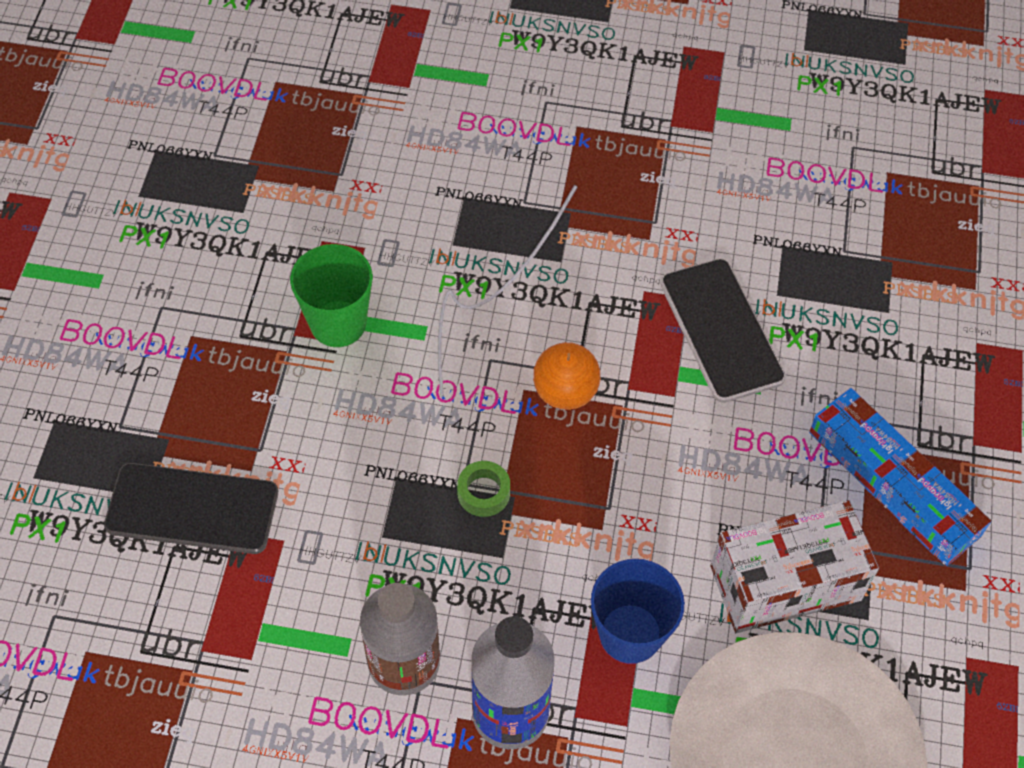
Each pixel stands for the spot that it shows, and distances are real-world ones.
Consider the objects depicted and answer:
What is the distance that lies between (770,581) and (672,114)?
595 mm

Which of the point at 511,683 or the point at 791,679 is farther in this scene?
the point at 791,679

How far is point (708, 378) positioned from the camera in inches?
60.81

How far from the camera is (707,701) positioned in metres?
1.372

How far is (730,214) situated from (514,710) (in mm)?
633

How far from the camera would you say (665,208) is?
5.443ft

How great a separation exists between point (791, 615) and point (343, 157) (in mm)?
686

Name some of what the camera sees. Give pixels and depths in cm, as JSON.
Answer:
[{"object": "bottle", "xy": [401, 638], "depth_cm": 129.2}]

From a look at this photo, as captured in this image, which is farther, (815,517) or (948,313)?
(948,313)

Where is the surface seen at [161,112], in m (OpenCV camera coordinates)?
(-0.385, -0.299, 1.715)

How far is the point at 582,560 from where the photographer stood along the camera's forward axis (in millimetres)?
1452

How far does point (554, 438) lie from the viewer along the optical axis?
1517 millimetres

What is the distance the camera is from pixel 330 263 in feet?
5.068

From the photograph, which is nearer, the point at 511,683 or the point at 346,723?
the point at 511,683

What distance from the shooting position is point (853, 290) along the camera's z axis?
5.281 feet

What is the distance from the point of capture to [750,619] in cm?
139.4

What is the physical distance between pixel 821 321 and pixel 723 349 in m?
0.111

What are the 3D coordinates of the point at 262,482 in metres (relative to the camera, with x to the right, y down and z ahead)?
(-0.237, 0.093, 1.479)
